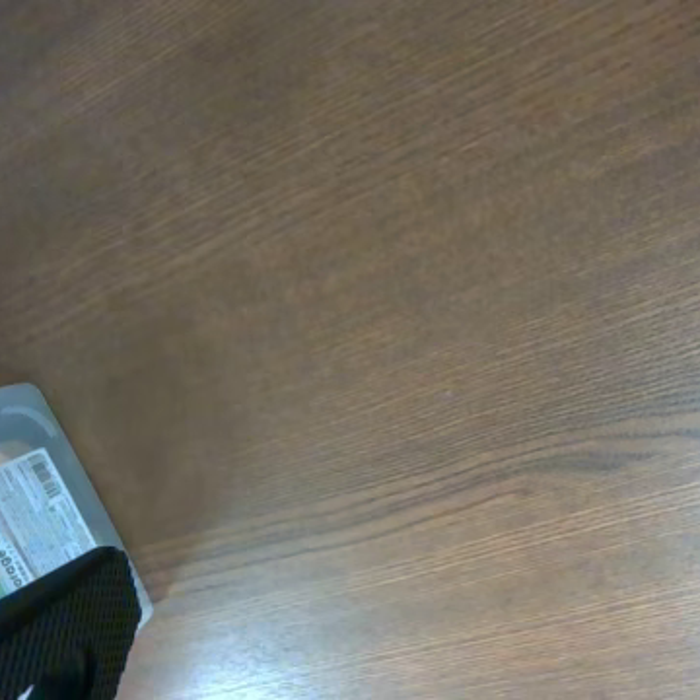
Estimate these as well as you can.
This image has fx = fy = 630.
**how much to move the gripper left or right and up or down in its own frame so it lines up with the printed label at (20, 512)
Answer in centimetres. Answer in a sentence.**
The in-plane displacement from the gripper axis to the printed label at (20, 512) amounts to 21.1 cm to the left and 14.0 cm down.

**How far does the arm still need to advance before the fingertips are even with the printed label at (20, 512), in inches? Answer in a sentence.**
The along-axis distance from the fingertips to the printed label at (20, 512) works out to 7.3 in.

